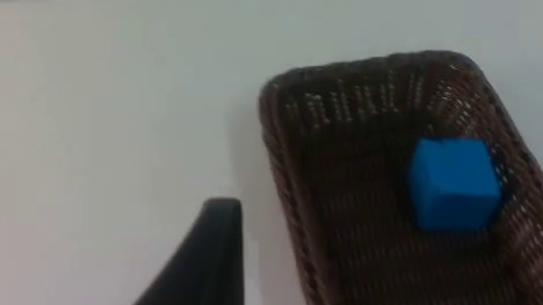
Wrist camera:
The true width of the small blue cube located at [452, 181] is 0.070 metres.
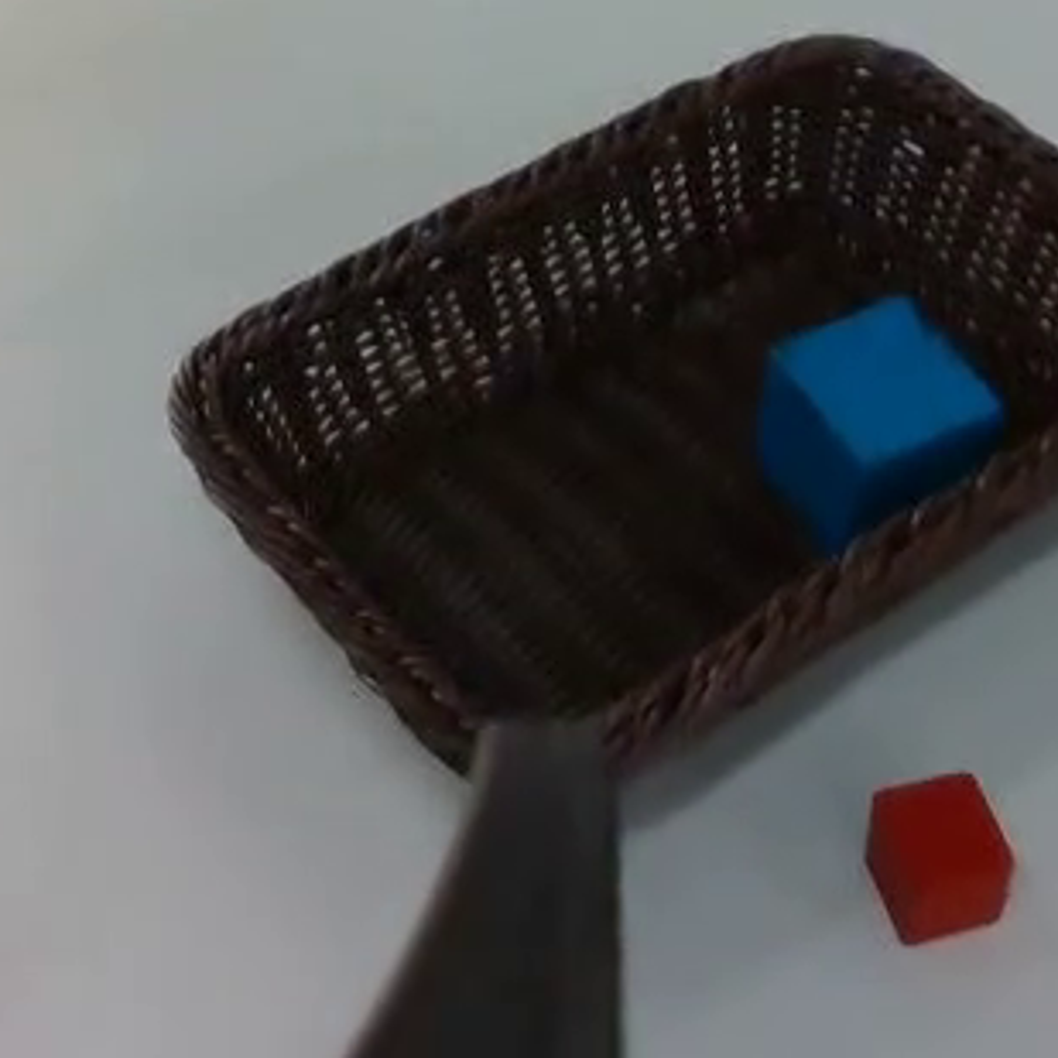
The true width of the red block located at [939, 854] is 0.037 metres.
